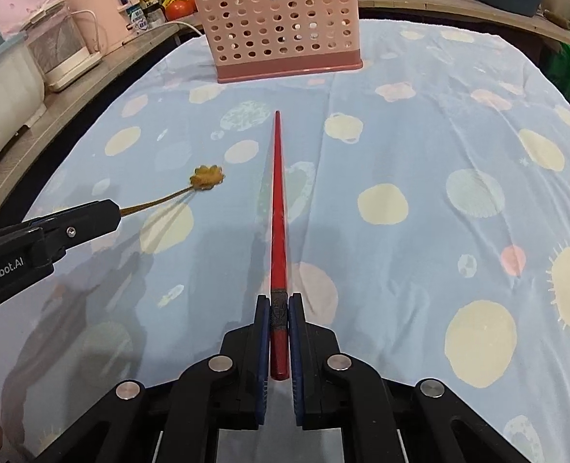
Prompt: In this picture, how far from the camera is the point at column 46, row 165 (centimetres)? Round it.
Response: Roughly 35 cm

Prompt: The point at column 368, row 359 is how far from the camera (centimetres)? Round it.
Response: Roughly 14 cm

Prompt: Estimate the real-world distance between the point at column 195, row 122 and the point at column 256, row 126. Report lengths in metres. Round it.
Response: Roughly 0.08 m

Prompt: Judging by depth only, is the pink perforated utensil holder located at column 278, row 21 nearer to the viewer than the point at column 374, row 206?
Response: No

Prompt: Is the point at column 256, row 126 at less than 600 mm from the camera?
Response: Yes

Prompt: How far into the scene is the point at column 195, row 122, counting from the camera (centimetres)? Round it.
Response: Roughly 30 cm

